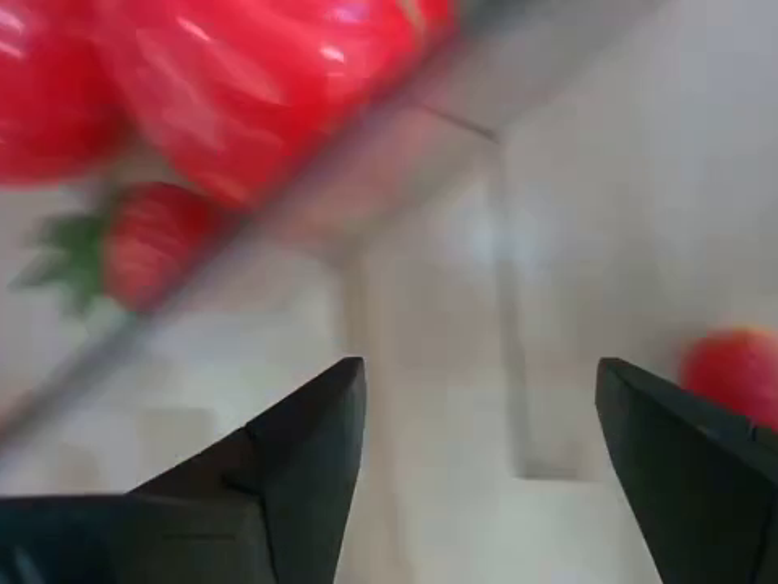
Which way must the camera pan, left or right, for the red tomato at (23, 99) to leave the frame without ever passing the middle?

right

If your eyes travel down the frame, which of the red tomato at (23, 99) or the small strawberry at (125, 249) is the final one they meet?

the small strawberry

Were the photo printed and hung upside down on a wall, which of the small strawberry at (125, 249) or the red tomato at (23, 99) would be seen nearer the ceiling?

the small strawberry

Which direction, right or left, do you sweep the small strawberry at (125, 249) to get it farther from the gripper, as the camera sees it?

left

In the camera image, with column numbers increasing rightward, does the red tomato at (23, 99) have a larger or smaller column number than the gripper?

smaller

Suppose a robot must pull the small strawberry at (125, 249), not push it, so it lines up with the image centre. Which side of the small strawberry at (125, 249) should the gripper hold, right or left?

right

